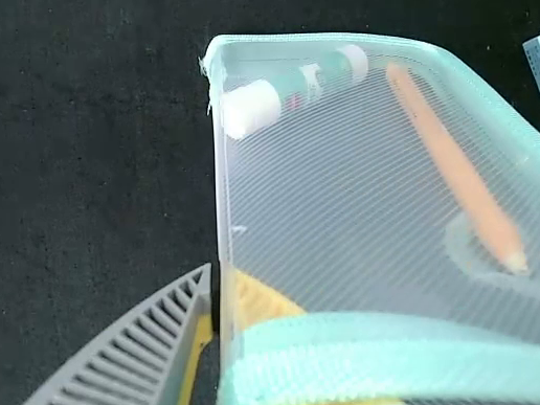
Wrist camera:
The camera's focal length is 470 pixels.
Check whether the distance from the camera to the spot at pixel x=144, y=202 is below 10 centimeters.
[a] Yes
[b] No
b
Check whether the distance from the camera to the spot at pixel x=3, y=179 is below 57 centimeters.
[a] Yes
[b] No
a
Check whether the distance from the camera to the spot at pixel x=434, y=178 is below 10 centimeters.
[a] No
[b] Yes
a
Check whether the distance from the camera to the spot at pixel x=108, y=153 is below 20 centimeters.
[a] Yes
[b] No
b
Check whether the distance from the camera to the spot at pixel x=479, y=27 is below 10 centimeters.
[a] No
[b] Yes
a
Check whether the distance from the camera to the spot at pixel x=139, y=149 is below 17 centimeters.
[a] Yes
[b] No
b
